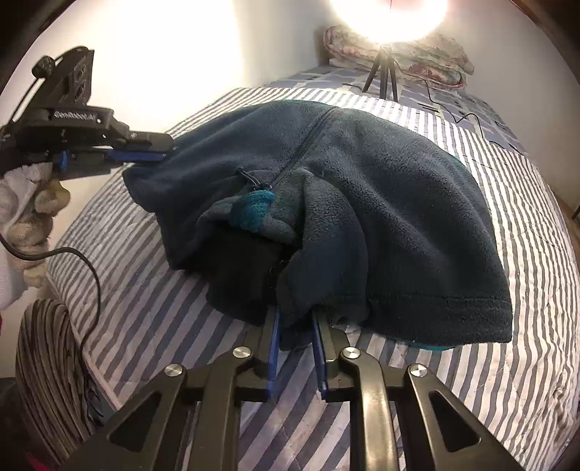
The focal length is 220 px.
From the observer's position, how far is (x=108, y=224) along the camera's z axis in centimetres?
24.4

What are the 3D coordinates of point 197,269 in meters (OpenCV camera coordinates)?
(-0.075, 0.016, 0.174)

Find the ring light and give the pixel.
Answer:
(388,14)

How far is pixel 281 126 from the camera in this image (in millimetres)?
160

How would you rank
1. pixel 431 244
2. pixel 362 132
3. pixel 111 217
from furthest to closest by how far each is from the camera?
1. pixel 111 217
2. pixel 362 132
3. pixel 431 244

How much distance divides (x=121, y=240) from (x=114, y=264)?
0.123 ft

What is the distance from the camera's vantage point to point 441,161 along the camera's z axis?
0.389 feet

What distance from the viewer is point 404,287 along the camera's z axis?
0.107 meters

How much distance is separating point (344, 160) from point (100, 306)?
0.860ft

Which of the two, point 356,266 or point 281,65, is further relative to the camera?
point 281,65

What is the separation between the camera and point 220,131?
0.558ft

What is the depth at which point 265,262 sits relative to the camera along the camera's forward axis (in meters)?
0.120

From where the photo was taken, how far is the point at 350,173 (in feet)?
0.399

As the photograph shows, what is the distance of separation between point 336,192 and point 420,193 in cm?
5.1

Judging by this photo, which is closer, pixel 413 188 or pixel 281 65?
pixel 413 188

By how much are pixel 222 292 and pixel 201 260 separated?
3.6 centimetres

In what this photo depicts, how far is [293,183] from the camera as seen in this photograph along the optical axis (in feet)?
0.418

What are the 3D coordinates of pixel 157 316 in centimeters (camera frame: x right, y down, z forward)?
(-11.1, 5.6, 16.0)
